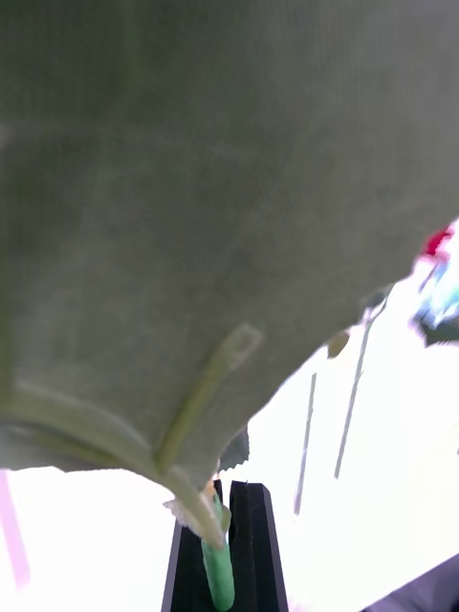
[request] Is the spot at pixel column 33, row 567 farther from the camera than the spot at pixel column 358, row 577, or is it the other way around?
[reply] The spot at pixel column 358, row 577
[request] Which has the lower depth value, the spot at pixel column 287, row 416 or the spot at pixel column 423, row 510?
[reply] The spot at pixel column 287, row 416
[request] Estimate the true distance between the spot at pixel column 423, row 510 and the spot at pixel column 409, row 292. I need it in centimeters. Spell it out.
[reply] Thirty-three centimetres
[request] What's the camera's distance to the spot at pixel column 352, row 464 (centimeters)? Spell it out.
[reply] Forty-seven centimetres
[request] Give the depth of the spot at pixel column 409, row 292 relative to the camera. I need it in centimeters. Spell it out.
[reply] Forty-six centimetres
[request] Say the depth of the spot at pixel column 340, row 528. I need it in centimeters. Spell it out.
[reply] Forty-eight centimetres
